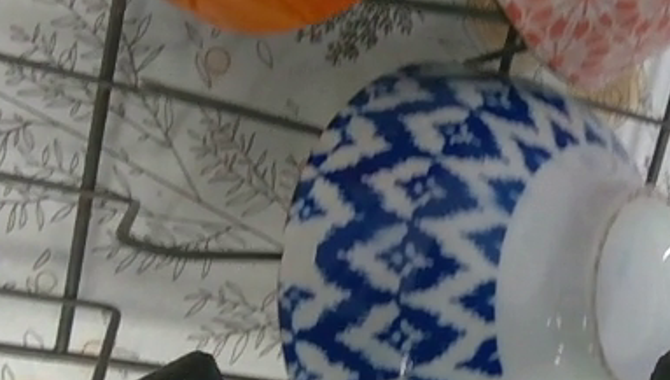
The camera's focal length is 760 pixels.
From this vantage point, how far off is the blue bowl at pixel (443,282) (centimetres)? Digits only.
14.5
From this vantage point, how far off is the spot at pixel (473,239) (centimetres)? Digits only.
14.6
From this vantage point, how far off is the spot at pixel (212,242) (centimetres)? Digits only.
24.3
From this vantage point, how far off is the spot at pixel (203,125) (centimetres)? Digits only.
23.9
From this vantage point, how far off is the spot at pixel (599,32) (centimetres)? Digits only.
15.5
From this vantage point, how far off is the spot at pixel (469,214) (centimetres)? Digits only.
14.8
